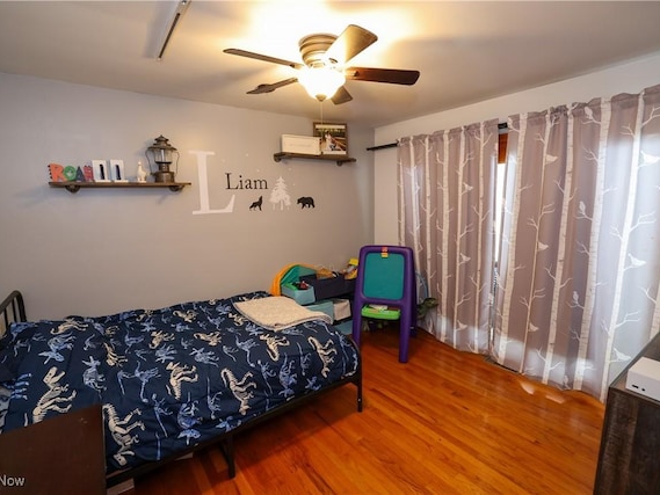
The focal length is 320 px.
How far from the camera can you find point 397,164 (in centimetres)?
368

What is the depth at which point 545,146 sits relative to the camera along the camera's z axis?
94.8 inches

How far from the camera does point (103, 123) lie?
2.41 meters

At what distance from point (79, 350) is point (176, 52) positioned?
174 cm

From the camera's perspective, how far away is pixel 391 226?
3913 millimetres

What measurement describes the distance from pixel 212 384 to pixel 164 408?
244mm

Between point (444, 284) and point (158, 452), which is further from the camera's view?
point (444, 284)

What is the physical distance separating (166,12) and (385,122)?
105 inches

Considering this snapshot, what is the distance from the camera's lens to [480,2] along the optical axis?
140 cm

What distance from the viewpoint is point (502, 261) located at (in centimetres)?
280

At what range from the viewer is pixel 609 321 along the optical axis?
2235 mm

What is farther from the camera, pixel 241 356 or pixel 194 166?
pixel 194 166

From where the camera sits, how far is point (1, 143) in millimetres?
2117

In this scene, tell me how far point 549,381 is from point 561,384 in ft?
0.28

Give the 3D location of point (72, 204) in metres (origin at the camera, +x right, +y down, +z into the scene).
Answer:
(-1.88, -0.31, 2.35)

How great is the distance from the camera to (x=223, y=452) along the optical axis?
1.88 metres

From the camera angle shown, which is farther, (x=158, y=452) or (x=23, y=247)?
(x=23, y=247)

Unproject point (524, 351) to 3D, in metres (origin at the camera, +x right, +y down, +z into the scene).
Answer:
(1.62, 0.87, 2.64)

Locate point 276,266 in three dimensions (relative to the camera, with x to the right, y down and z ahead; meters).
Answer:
(-0.56, 0.20, 3.38)

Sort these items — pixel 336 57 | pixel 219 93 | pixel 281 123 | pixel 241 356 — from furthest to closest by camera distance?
1. pixel 281 123
2. pixel 219 93
3. pixel 241 356
4. pixel 336 57

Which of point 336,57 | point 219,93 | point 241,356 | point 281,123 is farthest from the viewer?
point 281,123

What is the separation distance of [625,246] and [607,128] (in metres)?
0.80

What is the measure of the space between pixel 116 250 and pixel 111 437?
1559mm
